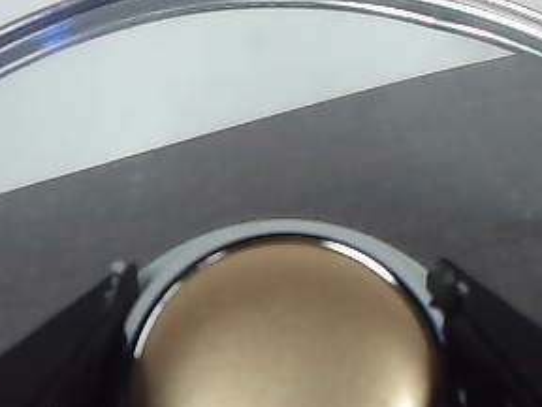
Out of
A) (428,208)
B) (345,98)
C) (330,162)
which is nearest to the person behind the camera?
(428,208)

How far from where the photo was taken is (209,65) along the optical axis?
83.5cm

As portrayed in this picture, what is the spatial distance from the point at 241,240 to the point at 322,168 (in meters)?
0.70

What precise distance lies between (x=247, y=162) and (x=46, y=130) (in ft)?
0.67

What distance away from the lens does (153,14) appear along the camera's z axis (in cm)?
17.6

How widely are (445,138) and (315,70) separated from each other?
0.15 metres

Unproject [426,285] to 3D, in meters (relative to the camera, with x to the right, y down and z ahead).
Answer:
(0.022, 0.011, 0.120)

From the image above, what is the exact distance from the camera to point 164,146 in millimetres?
886

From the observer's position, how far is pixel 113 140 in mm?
875

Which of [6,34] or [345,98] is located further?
[345,98]

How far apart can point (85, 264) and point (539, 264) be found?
1.319 ft

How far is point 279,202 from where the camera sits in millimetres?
794

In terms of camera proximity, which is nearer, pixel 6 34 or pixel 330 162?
pixel 6 34

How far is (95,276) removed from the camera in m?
0.79

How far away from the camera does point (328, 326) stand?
0.10 metres

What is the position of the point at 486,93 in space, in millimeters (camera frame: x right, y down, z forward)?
(212, -108, 831)

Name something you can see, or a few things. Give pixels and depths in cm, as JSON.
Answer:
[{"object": "lid", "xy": [236, 68], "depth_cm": 84.3}]

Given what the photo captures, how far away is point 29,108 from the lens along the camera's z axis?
0.84 metres
